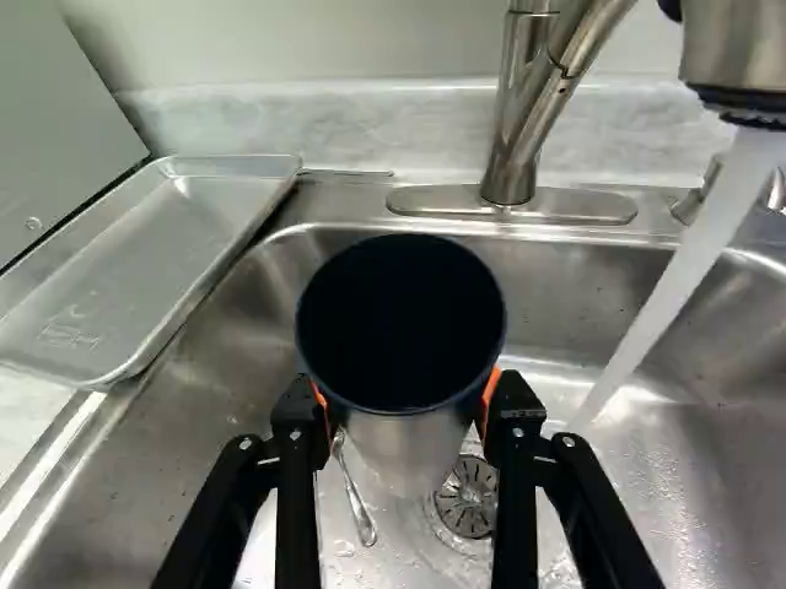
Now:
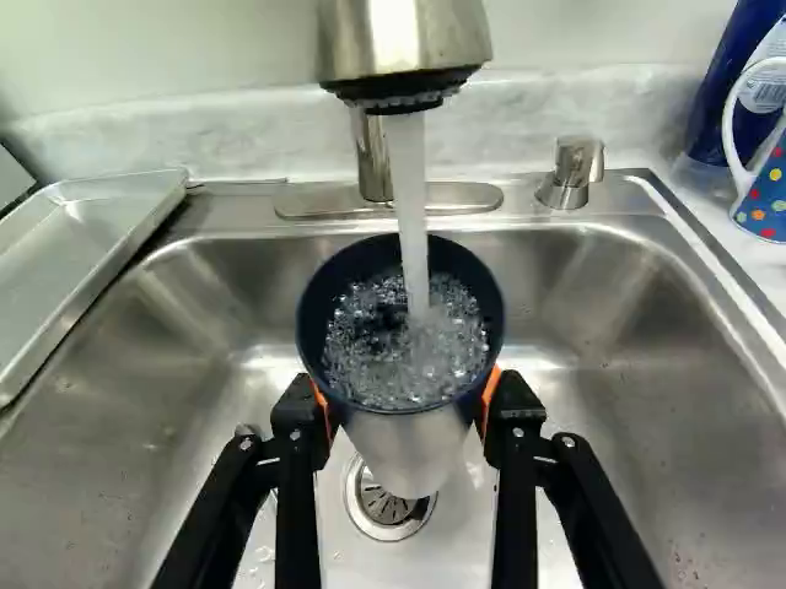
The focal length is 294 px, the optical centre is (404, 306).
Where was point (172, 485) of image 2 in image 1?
hidden
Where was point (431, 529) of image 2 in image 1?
hidden
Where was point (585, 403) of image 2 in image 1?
[690, 442]
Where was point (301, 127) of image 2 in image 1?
[419, 120]
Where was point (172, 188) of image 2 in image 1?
[289, 174]
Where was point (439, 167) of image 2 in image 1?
[555, 172]
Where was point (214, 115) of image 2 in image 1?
[334, 104]
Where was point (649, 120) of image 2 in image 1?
out of view
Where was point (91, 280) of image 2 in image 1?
[223, 257]
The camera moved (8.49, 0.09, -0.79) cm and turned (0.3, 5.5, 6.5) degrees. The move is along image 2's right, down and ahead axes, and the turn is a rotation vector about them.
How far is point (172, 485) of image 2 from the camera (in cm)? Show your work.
Same point in image 1: hidden, so can't triangulate
Depth ≈ 33.2 cm
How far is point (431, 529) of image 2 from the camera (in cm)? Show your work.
Same point in image 1: hidden, so can't triangulate
Depth ≈ 31.9 cm
